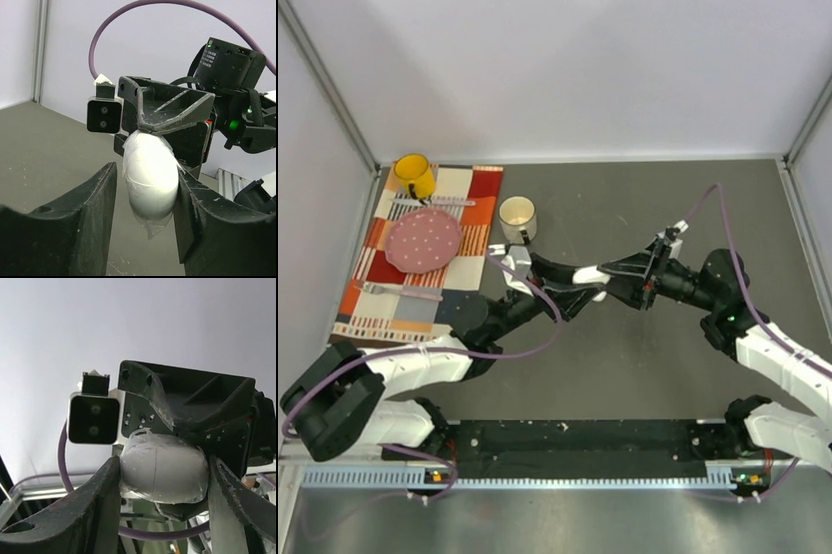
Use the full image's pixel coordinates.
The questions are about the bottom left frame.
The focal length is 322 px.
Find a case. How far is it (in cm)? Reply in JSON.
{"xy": [162, 469], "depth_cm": 13.6}
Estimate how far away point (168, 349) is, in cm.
76.4
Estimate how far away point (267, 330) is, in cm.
72.4
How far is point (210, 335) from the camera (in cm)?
74.0
